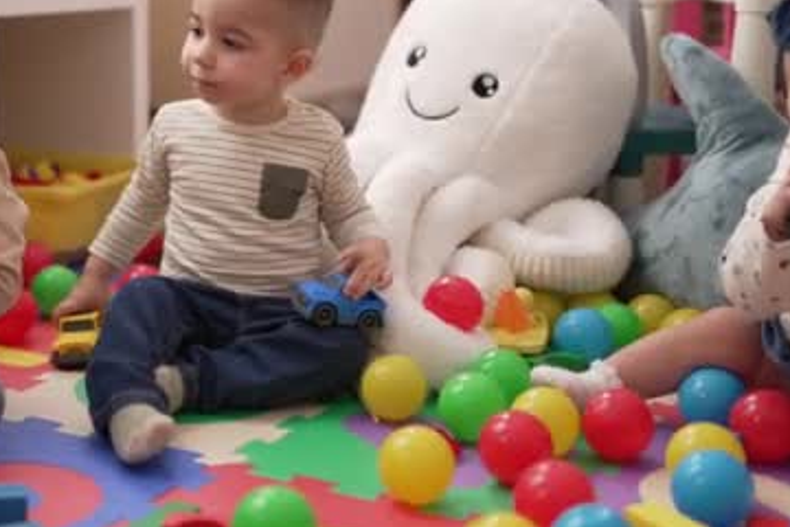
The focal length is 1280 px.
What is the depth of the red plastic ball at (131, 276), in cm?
213.9
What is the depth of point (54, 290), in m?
2.064
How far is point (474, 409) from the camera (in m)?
1.482
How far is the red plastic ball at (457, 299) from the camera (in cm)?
180.1
